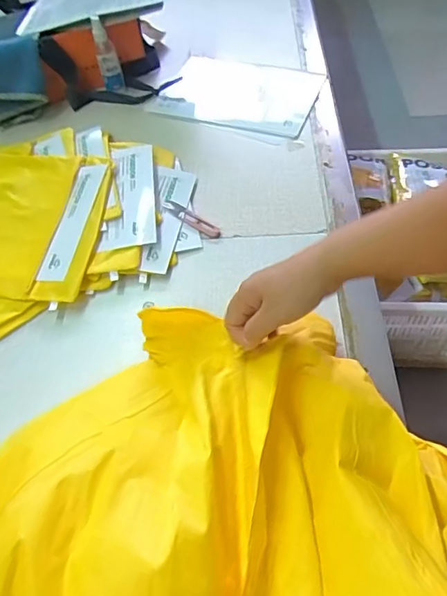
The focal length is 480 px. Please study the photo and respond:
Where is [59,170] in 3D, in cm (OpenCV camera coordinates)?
(-26.1, -20.3, 75.8)

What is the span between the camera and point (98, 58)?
87.4cm

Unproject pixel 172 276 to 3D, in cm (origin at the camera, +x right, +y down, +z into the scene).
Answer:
(-7.0, -2.9, 65.5)

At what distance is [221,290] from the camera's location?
2.104 ft

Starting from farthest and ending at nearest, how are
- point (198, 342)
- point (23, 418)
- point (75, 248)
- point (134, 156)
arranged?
1. point (134, 156)
2. point (75, 248)
3. point (23, 418)
4. point (198, 342)

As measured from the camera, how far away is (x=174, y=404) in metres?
0.448

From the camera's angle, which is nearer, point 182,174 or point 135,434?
point 135,434

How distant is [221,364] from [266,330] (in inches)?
2.30

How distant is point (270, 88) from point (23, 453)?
39.70 inches

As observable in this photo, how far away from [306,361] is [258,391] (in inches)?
2.95

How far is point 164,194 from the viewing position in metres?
0.736

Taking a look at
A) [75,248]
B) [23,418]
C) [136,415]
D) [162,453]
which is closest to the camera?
[162,453]

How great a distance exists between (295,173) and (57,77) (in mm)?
499

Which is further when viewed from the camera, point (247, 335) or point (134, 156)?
point (134, 156)

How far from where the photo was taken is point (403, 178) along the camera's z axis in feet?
4.569

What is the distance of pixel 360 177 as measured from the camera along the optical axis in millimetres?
1411

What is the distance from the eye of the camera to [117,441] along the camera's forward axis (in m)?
0.403

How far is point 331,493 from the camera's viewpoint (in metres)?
0.360

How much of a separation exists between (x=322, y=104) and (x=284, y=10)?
2.374 feet

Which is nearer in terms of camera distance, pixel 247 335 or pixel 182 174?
pixel 247 335

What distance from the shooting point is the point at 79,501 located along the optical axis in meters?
0.356

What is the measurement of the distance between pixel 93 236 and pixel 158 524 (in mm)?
439

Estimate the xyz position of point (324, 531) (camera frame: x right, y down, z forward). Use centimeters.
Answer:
(7.5, 17.3, 35.4)
